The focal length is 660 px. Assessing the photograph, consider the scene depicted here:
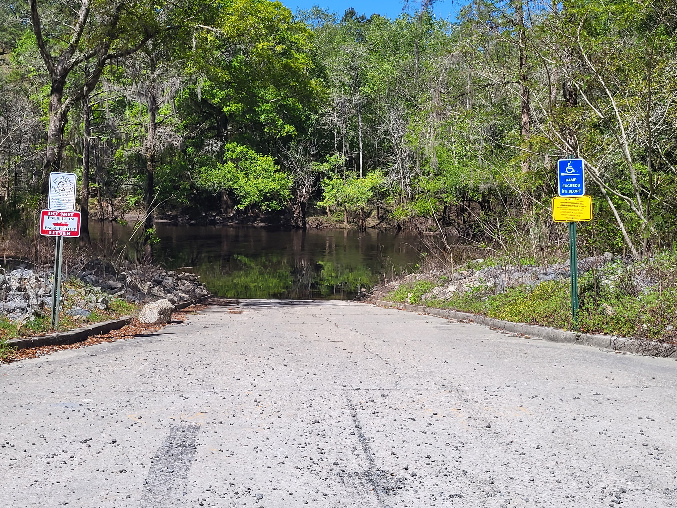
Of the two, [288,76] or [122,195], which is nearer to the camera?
[288,76]

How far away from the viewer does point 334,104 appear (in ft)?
201

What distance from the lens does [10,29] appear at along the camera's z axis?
25095 millimetres

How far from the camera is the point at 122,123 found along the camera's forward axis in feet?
130

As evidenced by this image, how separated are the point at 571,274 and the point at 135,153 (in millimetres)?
36191

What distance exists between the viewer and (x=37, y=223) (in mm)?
17280

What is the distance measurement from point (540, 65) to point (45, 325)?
15.8 meters

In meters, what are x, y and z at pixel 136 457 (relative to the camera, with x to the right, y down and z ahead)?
(-1.44, 1.45, 4.68)

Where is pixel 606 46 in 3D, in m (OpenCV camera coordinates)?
(6.51, -5.03, 15.95)

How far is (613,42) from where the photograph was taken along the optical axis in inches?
656

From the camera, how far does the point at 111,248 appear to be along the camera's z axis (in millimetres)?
21890

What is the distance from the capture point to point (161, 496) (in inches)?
158

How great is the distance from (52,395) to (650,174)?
11695 mm

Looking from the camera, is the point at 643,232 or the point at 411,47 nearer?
the point at 643,232

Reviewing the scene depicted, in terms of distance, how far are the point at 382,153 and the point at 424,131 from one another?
124 ft

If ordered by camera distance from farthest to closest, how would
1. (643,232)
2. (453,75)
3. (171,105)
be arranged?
(171,105) → (453,75) → (643,232)

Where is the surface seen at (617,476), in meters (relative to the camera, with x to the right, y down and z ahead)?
(1.86, 1.48, 4.36)

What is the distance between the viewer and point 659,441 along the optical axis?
5024 millimetres

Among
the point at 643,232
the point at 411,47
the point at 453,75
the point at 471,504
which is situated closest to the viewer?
the point at 471,504

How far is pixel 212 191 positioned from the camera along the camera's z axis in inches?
2371

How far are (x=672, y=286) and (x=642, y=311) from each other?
87 centimetres

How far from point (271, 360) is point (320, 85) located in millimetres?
25300

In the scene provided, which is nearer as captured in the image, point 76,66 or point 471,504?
point 471,504
